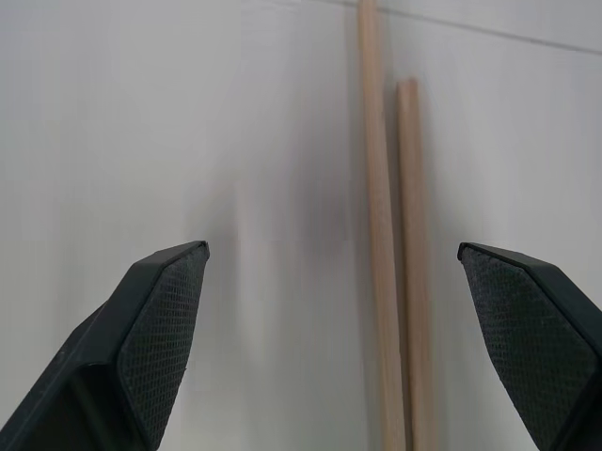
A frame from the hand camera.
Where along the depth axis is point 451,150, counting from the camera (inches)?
About 5.7 in.
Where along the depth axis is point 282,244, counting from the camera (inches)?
About 5.1 in.
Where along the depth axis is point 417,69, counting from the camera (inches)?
About 6.0 in.
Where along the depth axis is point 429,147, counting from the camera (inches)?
About 5.7 in.
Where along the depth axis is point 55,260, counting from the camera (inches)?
About 4.6 in.
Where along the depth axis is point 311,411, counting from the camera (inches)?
About 4.6 in.
